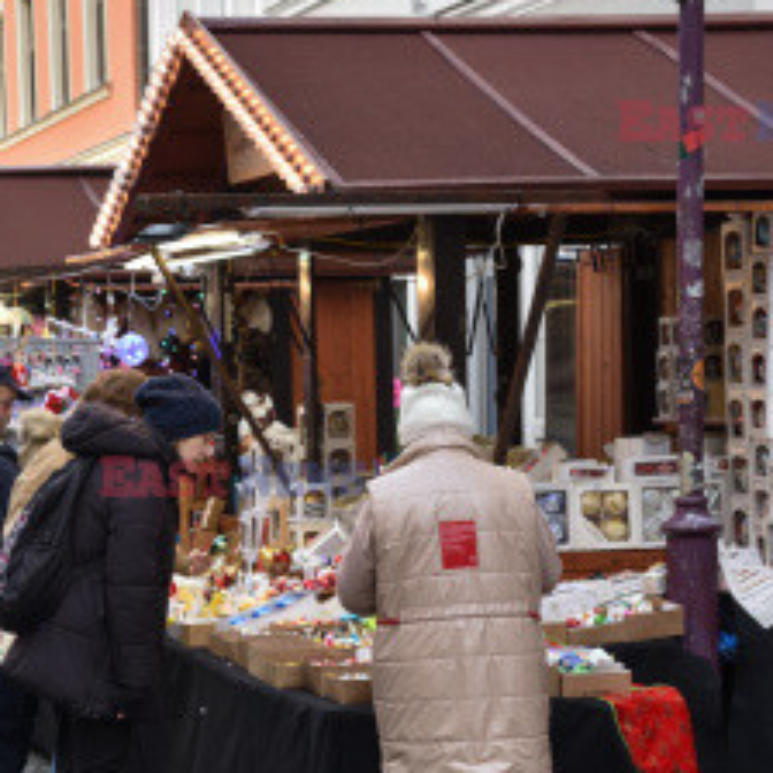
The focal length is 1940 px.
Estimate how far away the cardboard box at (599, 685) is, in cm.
626.2
